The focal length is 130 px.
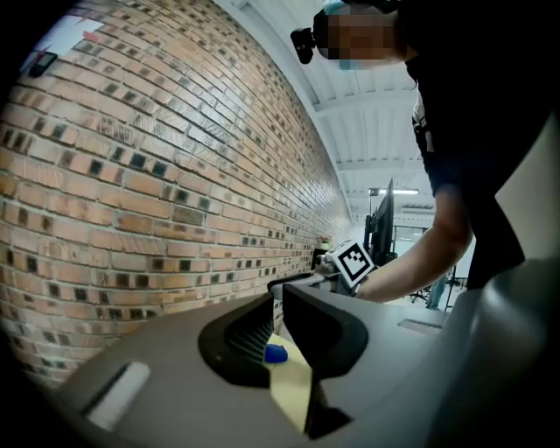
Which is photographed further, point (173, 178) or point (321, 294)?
point (173, 178)

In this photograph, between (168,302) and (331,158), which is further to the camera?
(331,158)

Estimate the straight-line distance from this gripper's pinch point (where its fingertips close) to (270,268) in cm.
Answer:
80.1

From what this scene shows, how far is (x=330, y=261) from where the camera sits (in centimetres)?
24.7

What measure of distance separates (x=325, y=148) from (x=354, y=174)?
174.7cm

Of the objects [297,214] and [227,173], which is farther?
[297,214]

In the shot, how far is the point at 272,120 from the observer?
2.512 feet

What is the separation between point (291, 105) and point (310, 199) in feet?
3.065

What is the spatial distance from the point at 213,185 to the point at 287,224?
2.062 ft

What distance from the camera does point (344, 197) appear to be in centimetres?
350.2

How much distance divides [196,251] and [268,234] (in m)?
0.444

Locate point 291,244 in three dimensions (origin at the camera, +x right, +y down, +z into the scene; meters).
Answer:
(0.097, 0.191, 1.085)

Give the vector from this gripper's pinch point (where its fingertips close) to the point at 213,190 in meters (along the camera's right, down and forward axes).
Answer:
(-0.279, -0.182, 0.390)

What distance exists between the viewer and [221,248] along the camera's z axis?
548 mm

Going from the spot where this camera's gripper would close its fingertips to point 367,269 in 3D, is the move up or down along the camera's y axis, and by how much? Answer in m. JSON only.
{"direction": "down", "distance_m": 0.034}

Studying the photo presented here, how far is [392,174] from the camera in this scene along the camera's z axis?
2.612 metres

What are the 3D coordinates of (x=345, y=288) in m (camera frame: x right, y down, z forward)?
(0.113, 0.117, 0.203)

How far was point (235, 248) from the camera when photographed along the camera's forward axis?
2.011ft

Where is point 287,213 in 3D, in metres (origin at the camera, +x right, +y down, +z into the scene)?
(0.055, -0.060, 1.001)

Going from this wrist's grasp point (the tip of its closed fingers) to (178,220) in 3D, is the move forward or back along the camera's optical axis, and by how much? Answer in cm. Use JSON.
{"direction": "forward", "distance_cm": 28.6}

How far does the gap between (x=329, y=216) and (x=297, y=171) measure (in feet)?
4.092

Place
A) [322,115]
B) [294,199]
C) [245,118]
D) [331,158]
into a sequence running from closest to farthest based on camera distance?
[245,118] → [294,199] → [322,115] → [331,158]

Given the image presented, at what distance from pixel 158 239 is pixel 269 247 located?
0.600 metres

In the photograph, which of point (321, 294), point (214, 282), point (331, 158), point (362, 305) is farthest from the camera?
point (331, 158)

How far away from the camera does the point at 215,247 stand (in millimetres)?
524

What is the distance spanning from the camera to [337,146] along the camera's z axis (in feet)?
7.616

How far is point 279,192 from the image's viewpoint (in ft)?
2.919
